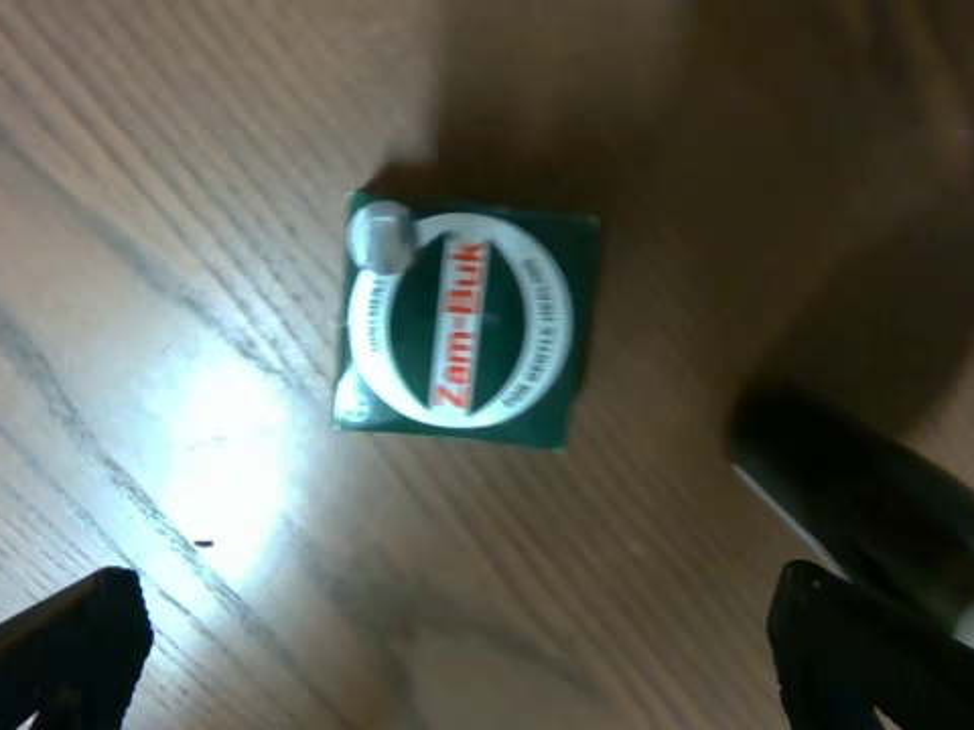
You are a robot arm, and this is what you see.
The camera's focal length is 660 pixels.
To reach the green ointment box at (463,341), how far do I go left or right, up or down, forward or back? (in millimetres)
Right: 6 millimetres, up: 4 millimetres, forward: 82 millimetres
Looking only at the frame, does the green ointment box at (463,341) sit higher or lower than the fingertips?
Higher
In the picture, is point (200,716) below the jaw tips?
Yes
